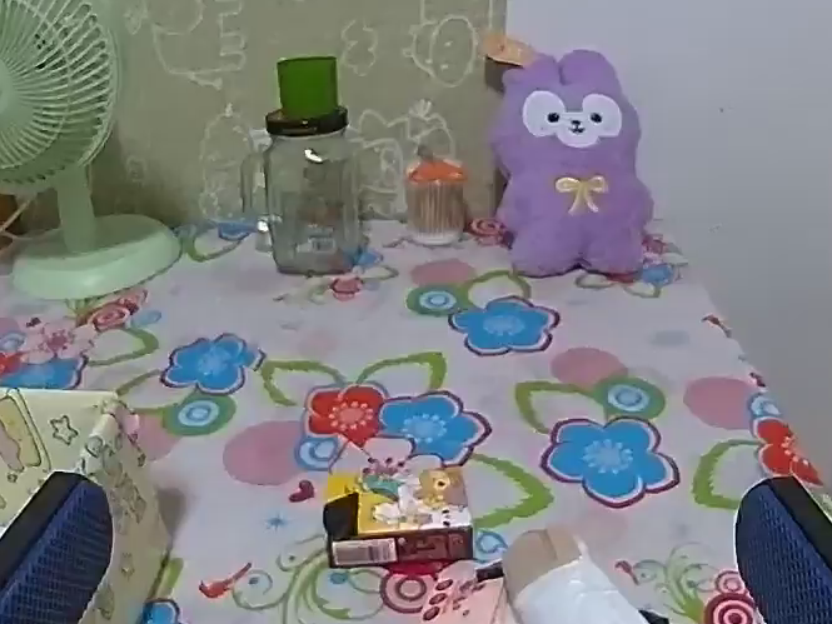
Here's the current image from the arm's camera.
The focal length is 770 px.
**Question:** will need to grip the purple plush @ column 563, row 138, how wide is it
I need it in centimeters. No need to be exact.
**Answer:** about 12 centimeters

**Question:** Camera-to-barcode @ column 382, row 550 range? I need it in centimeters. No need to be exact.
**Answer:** about 35 centimeters

